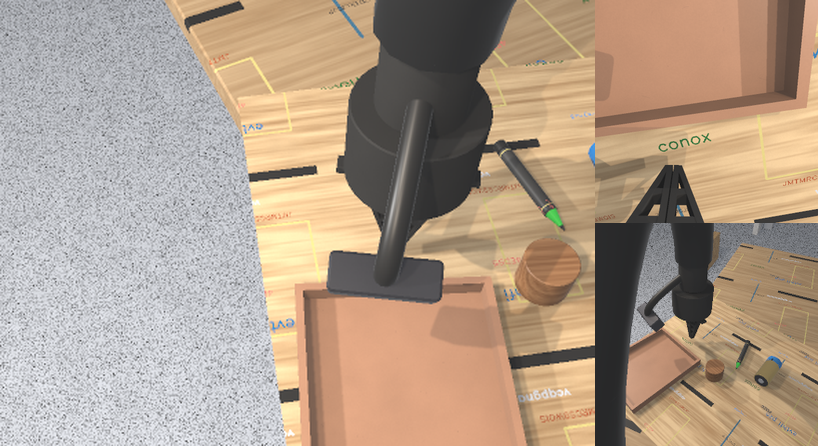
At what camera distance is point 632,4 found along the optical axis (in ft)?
0.260

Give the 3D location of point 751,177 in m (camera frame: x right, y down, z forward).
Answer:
(0.032, 0.048, 0.134)

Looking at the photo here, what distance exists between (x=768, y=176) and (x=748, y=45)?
93mm

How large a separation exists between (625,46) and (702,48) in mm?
37

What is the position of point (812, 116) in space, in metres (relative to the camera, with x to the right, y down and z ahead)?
(0.063, 0.003, 0.115)

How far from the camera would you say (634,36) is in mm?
85

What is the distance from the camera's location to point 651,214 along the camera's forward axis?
0.476ft

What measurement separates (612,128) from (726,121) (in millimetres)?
64

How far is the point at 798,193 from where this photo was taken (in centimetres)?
14.4

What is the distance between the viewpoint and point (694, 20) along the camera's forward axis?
0.084m

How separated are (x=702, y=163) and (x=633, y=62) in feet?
0.254

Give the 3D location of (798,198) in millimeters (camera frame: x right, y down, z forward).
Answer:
(71, 67, 146)

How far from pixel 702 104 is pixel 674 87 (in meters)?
0.017

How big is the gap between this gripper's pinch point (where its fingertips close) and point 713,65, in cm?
6.4

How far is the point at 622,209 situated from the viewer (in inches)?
5.53

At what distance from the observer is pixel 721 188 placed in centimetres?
13.6

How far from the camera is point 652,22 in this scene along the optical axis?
8.3 centimetres

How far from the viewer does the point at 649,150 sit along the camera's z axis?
11.8 cm

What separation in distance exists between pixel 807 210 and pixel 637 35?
0.578ft
